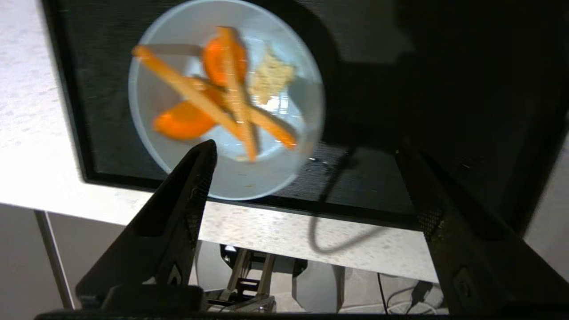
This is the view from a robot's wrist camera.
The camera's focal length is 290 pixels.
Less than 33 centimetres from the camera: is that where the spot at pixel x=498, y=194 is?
yes
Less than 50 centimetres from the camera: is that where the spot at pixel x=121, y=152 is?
yes
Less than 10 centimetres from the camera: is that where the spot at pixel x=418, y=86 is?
no
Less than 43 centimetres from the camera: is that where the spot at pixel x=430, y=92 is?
yes
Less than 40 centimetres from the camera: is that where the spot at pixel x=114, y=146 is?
yes
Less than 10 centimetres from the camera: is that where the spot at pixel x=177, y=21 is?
no
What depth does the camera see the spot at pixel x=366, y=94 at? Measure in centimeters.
roughly 19.7 centimetres
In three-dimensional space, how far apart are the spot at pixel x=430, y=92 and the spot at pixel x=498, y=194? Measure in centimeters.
roughly 9.1 centimetres
